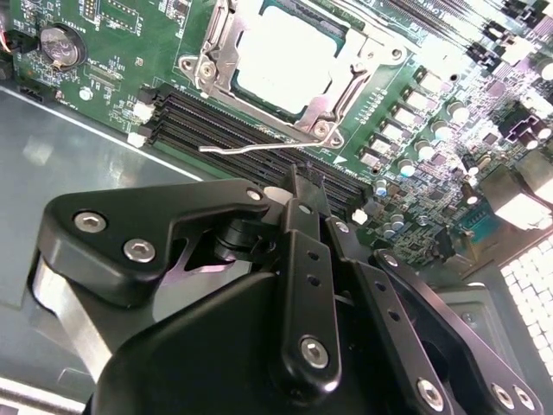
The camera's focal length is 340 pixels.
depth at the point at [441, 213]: 22.6 cm
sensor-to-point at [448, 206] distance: 22.1 cm
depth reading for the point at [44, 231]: 7.2 cm
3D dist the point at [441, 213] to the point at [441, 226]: 1.1 cm
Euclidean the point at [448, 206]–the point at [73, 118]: 24.6 cm
